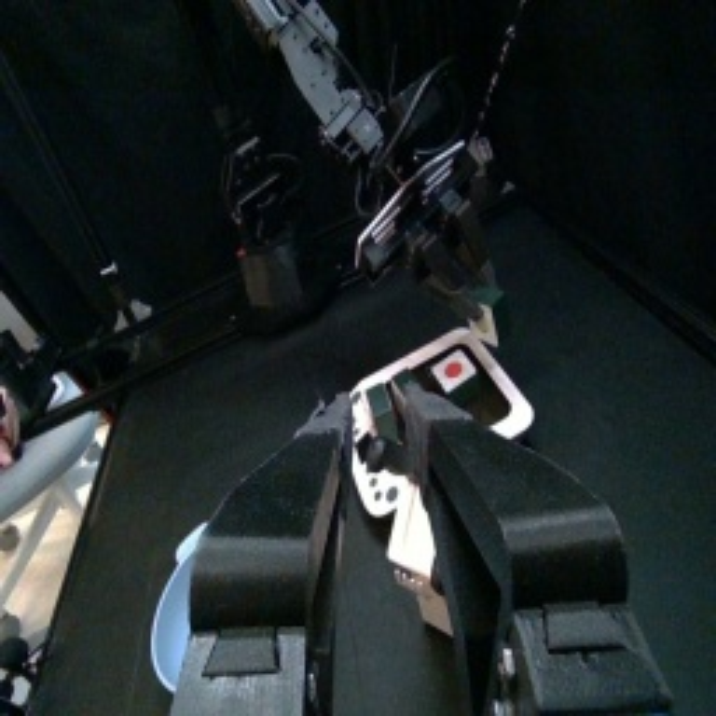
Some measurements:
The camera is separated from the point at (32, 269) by 34.0 inches.
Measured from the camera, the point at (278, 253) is 28.5 inches away.
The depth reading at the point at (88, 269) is 35.3 inches.
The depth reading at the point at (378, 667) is 13.7 inches.
